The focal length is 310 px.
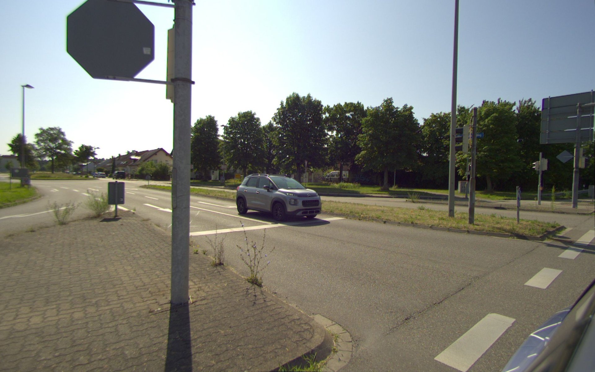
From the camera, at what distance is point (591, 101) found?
17.7m

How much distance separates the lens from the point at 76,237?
6.98 meters

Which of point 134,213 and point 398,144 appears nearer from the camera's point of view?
point 134,213

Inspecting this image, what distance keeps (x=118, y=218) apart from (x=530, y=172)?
46713mm

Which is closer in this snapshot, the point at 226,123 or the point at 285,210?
the point at 285,210

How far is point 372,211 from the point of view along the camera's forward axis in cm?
1232

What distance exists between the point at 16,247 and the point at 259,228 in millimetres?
5411

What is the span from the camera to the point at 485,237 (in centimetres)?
791

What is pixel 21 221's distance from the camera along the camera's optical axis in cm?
993

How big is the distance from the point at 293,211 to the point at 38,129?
92.7m

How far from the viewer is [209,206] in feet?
51.4

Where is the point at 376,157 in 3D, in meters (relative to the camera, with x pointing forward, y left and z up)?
(34.16, -9.17, 2.71)

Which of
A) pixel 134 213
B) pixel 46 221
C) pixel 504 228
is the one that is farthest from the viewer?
pixel 134 213

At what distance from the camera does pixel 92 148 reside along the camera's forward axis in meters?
66.6

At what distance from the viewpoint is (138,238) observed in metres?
7.00

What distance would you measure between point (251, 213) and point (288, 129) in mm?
26152

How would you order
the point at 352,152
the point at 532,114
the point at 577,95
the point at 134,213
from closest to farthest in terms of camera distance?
1. the point at 134,213
2. the point at 577,95
3. the point at 532,114
4. the point at 352,152

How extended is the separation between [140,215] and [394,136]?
26542 millimetres

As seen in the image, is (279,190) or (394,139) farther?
(394,139)

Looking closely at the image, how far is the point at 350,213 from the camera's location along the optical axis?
12.0 metres

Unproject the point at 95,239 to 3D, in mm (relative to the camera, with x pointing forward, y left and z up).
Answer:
(6822, 4388, -1213)

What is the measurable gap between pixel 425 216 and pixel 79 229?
10602 mm

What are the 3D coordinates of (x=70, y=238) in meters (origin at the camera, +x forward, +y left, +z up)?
(6.89, 5.00, -1.22)
